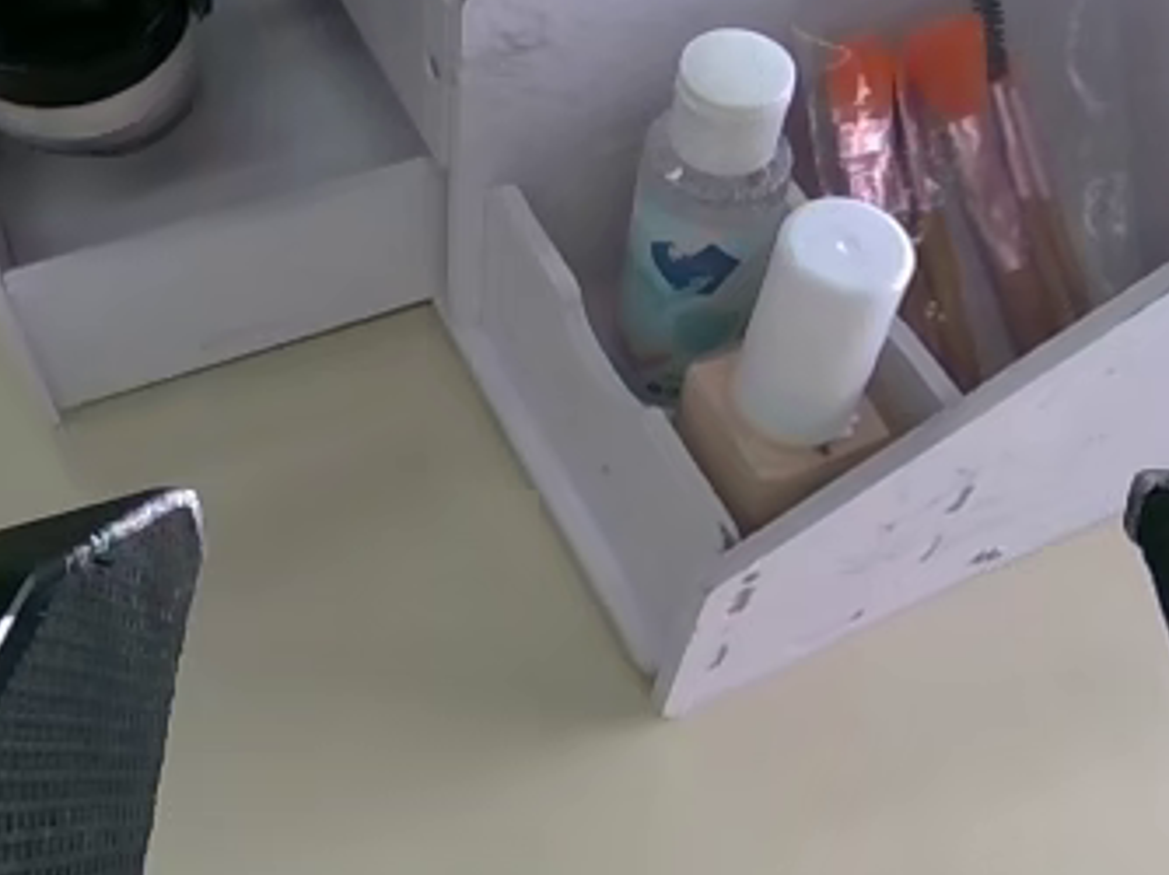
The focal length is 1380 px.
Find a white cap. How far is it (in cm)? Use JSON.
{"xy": [838, 278], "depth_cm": 25.5}
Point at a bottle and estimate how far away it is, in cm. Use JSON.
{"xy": [715, 169], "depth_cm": 29.5}
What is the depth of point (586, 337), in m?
0.306
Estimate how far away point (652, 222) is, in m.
0.310
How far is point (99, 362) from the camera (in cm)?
34.5
